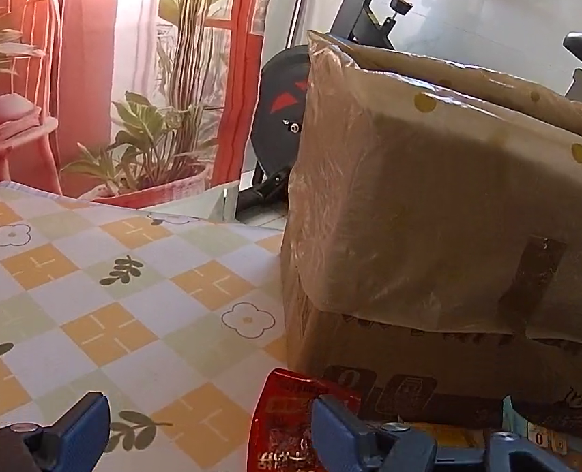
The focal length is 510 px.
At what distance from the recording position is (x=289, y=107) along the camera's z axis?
1.428 meters

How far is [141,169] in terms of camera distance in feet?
3.354

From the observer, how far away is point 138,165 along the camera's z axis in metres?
1.009

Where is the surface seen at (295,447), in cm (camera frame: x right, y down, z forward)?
(0.6, 13.3, 30.5)

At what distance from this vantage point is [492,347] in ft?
1.015

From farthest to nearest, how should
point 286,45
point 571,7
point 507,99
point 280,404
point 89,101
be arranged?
point 286,45 → point 571,7 → point 89,101 → point 507,99 → point 280,404

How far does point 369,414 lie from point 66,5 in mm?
750

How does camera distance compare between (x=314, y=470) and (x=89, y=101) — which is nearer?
(x=314, y=470)

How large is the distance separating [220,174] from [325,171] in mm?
950

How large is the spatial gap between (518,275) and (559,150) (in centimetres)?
7.8

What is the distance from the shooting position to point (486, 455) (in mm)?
87

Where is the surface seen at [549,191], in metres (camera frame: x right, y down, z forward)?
(0.138, -0.026, 0.246)

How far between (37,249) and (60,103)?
1.532 feet

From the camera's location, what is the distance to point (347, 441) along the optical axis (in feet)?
0.342

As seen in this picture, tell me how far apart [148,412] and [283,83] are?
1.233 m

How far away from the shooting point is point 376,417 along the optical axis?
34.6cm

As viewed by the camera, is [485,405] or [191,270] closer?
[485,405]

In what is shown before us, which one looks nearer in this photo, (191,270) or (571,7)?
(191,270)

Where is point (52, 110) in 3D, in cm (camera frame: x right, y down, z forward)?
(-40.3, -22.6, 79.5)

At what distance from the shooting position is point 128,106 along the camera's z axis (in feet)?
3.038

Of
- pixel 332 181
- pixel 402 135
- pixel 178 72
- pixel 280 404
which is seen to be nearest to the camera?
pixel 402 135

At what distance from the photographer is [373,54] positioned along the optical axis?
404 mm

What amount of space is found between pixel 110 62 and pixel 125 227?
48.7 cm
